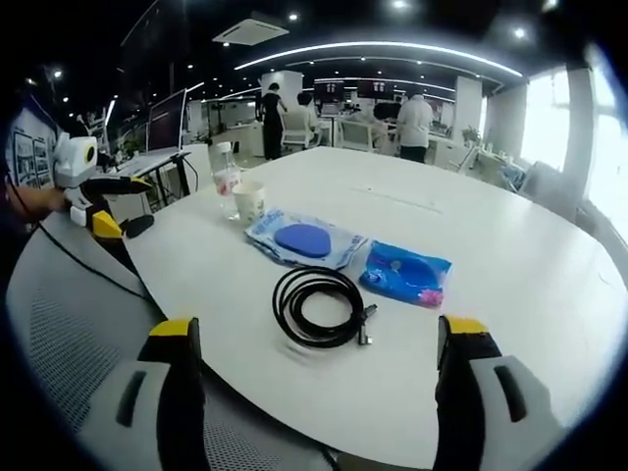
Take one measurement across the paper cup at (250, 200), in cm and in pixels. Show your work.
Physical size ≈ 5.9 cm
Edges: (236, 205), (263, 196)
Size in pixels = √((263 − 236)² + (205 − 196)²) = 28 px
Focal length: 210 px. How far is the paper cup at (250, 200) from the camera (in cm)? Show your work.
Depth = focal length × physical size / size in pixels = 210 × 5.9 / 28 = 44.2 cm
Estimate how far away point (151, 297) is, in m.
0.256
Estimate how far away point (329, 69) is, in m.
3.807
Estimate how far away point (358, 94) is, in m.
2.866
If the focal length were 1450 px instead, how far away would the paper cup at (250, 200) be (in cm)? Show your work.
Depth = focal length × physical size / size in pixels = 1450 × 5.9 / 28 = 305.5 cm
